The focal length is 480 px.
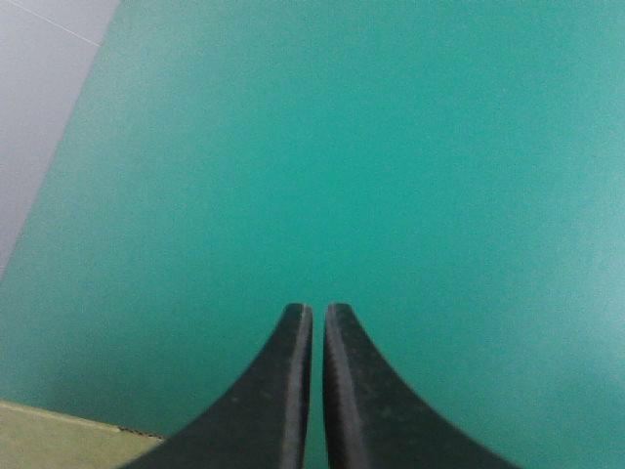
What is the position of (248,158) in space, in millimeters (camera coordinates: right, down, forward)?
(-51, -43, 390)

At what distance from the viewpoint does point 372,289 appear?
269 millimetres

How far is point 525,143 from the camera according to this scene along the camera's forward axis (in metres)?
0.23

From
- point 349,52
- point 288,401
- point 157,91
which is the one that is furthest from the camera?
point 157,91

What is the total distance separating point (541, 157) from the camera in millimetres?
223

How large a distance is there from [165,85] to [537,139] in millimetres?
431

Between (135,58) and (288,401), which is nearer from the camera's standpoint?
(288,401)

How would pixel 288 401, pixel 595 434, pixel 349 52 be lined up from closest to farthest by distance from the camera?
pixel 288 401, pixel 595 434, pixel 349 52

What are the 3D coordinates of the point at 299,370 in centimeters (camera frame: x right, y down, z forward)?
(-0.2, 2.9, 8.8)

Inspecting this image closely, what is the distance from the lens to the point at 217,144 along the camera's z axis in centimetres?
43.1

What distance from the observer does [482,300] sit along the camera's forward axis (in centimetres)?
22.4

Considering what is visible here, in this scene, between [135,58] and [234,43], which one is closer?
[234,43]

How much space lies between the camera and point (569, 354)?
193 millimetres

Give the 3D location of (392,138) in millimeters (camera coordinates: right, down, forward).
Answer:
(48, -44, 289)

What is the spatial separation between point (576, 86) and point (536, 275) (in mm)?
88

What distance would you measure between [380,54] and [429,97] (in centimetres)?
5.9

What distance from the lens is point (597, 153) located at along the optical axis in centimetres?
20.6

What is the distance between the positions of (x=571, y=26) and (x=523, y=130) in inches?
2.09

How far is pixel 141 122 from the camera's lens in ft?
1.85

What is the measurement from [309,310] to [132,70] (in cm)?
61.0

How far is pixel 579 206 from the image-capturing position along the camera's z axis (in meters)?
0.21

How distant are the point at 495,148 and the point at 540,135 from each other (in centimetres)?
2.1

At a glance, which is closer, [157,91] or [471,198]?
[471,198]
